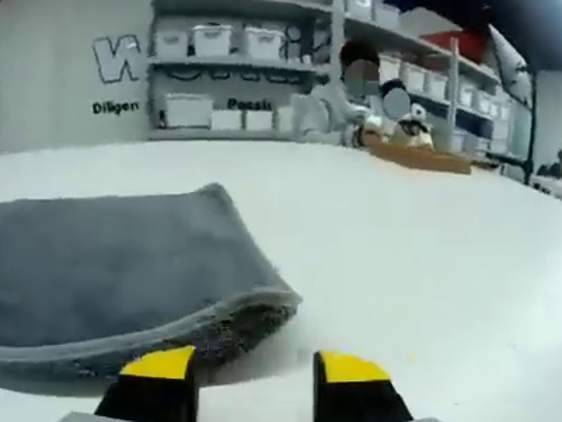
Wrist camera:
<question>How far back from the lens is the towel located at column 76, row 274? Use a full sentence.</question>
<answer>In camera coordinates, the towel located at column 76, row 274 has a depth of 0.19m.</answer>
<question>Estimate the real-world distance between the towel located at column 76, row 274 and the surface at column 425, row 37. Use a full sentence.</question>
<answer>The towel located at column 76, row 274 and the surface at column 425, row 37 sit about 4.36m from each other.</answer>
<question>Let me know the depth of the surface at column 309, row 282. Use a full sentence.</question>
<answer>As far as I can tell, the surface at column 309, row 282 is 0.24m from the camera.</answer>
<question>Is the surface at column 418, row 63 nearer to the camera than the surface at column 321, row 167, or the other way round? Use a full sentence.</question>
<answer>Of the surface at column 321, row 167 and the surface at column 418, row 63, nearest the camera position is the surface at column 321, row 167.</answer>
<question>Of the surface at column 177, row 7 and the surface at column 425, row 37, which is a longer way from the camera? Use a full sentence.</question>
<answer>Between the surface at column 425, row 37 and the surface at column 177, row 7, the one that lies farther from the camera is the surface at column 425, row 37.</answer>
